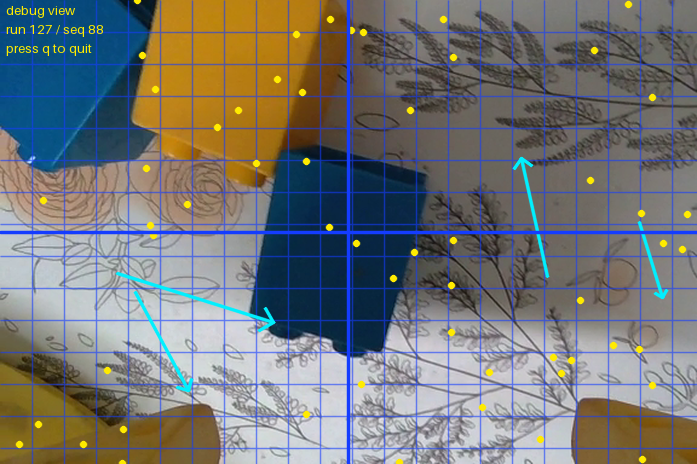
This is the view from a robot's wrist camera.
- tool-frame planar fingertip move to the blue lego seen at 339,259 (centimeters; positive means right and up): [-1.2, 2.7]
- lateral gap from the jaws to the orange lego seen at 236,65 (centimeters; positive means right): -3.1
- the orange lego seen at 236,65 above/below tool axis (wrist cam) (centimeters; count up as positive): 6.5
